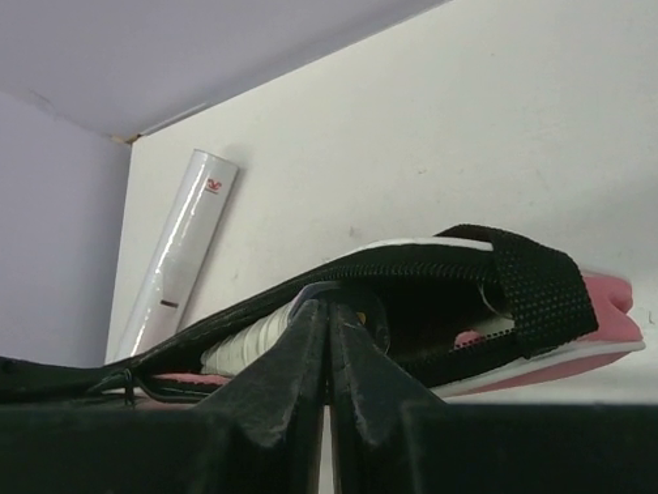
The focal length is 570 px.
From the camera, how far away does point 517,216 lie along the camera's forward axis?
534 millimetres

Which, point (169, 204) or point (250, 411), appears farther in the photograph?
point (169, 204)

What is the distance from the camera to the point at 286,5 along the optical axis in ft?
2.263

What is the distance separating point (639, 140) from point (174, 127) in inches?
27.80

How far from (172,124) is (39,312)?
366 millimetres

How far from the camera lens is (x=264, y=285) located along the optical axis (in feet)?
2.363

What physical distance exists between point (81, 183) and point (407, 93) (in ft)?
1.910

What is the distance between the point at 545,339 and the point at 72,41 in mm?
775

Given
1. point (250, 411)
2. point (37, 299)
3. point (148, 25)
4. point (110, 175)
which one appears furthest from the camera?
point (110, 175)

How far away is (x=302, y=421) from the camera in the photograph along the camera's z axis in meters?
0.075

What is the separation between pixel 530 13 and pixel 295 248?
1.216 ft

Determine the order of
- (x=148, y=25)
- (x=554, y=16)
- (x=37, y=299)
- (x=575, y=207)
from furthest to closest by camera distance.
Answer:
(x=37, y=299)
(x=148, y=25)
(x=554, y=16)
(x=575, y=207)

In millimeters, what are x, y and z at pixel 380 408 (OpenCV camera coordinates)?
(7, 22, 78)

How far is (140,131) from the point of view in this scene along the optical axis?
0.982m

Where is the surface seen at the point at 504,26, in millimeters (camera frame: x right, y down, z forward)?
(187, -234, 596)

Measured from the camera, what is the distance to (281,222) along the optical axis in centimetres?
73.1

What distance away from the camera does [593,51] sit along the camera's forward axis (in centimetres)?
52.8

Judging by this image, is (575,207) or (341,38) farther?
(341,38)

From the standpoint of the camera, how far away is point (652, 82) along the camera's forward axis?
1.597 ft

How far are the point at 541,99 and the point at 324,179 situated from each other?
0.269 meters

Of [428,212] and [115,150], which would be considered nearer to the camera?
[428,212]

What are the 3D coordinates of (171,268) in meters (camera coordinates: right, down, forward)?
(-0.210, 0.029, 0.762)

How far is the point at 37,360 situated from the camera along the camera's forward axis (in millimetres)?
854
